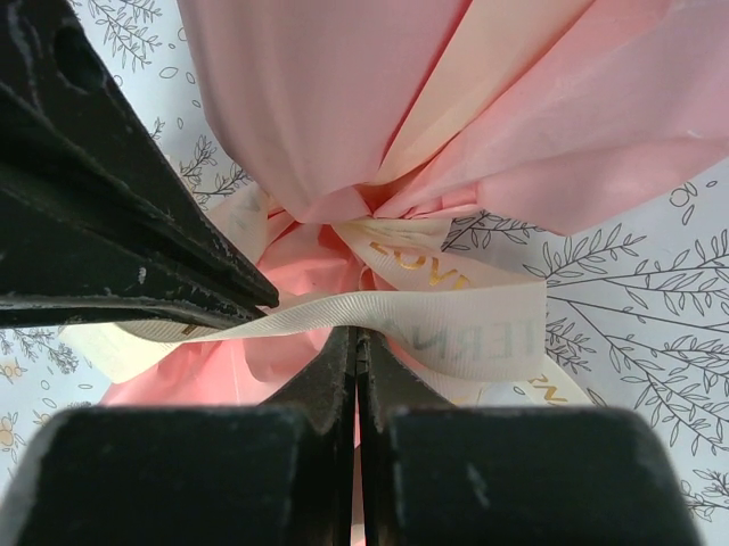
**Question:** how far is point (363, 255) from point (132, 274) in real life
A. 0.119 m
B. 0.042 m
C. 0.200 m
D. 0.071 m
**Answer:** D

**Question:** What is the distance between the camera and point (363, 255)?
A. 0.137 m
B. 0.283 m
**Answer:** A

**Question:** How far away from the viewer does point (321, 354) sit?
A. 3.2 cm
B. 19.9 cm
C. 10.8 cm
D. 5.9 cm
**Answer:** C

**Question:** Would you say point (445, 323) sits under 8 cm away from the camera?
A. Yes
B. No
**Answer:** B

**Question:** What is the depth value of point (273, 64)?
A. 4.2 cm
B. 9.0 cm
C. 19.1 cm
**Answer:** B

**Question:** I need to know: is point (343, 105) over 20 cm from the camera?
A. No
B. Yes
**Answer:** A

